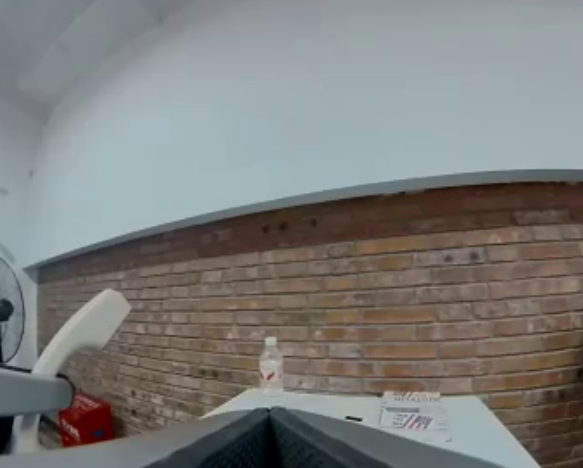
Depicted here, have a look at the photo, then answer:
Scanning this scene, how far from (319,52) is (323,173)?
565mm

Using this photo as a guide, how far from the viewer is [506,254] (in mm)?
735

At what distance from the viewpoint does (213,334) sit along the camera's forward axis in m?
1.005

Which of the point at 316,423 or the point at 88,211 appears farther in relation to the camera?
the point at 88,211

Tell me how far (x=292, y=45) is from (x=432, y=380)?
1.402 metres

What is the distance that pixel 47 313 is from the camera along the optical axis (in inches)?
62.06

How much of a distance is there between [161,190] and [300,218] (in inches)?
25.27

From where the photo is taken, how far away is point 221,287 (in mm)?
1044

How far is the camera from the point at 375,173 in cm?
80.3

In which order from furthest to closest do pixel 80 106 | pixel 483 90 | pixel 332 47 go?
pixel 80 106 → pixel 332 47 → pixel 483 90

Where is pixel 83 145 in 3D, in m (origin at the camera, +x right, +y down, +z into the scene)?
(-1.459, -0.692, 1.546)

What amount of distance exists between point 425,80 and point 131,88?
164.6 centimetres

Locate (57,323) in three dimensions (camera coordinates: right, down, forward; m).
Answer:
(-1.806, 0.624, 1.484)

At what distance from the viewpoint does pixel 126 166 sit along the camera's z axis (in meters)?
1.255

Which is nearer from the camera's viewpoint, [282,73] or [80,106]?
[282,73]

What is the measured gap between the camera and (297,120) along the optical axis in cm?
94.5

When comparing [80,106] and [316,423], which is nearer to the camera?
[316,423]

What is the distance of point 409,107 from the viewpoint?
819 millimetres

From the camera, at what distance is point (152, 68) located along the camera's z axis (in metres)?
1.424

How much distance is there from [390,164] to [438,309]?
481mm

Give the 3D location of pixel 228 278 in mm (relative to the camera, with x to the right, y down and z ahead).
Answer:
(-260, 182, 1043)

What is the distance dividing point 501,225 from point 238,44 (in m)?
1.367

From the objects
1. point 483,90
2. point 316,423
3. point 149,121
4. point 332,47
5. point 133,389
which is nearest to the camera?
point 316,423
